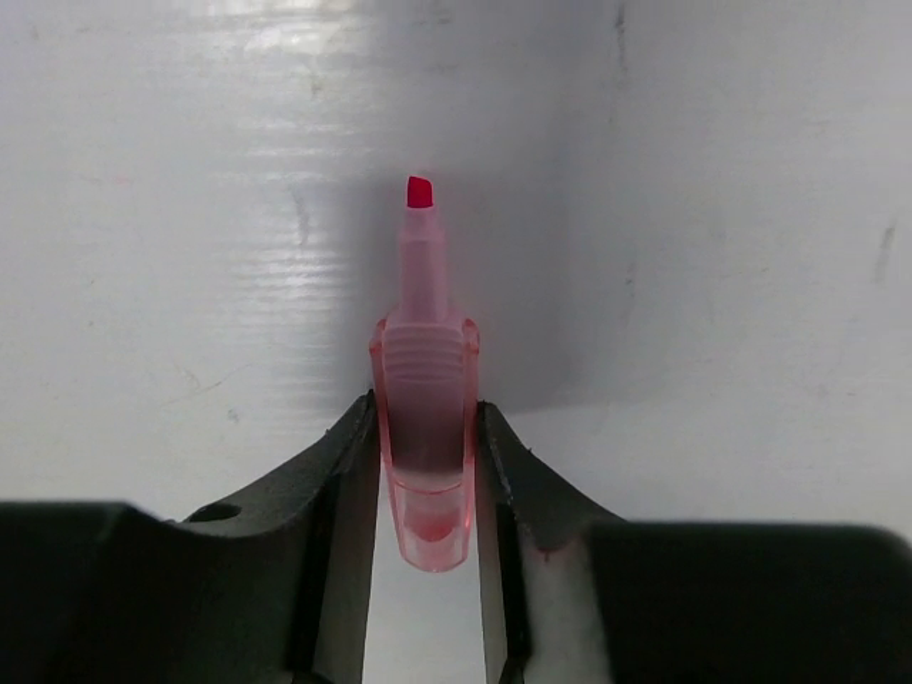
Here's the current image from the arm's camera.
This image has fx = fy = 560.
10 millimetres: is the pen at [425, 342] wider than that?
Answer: yes
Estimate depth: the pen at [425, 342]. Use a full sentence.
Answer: From where the picture was taken, the pen at [425, 342] is about 12.9 centimetres away.
